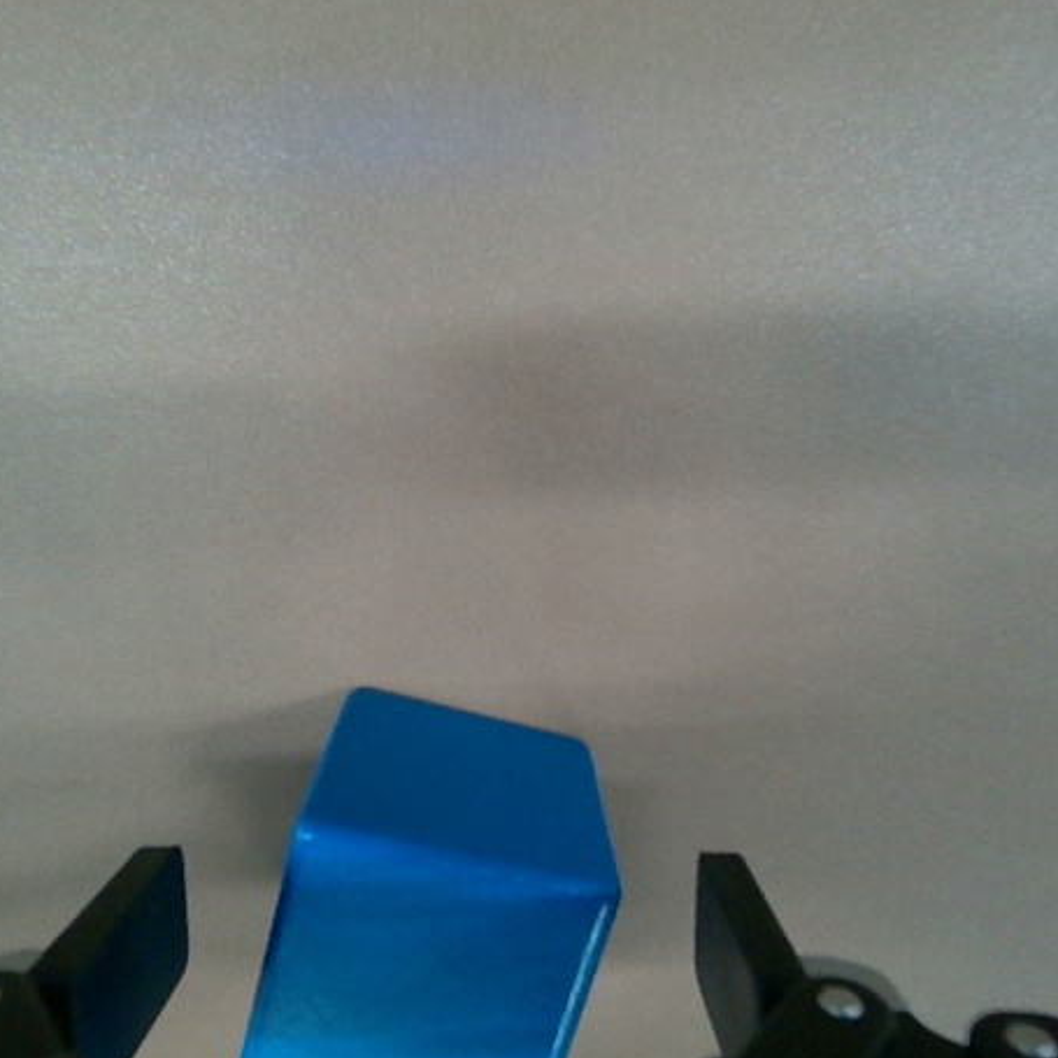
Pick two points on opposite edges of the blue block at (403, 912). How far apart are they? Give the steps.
True size ≈ 4.9 cm
Edge pixels: (284, 885), (599, 958)
Size in the image = √((599 − 284)² + (958 − 885)²) = 323 px
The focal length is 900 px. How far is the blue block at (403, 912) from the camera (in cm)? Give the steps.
Depth = focal length × true size ÷ size in the image = 900 × 4.9 ÷ 323 = 13.7 cm
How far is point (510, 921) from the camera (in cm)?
13.4
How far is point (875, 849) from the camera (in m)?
0.189
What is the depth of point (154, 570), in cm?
16.7
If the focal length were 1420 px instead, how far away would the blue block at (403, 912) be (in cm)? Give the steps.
Depth = focal length × true size ÷ size in the image = 1420 × 4.9 ÷ 323 = 21.5 cm
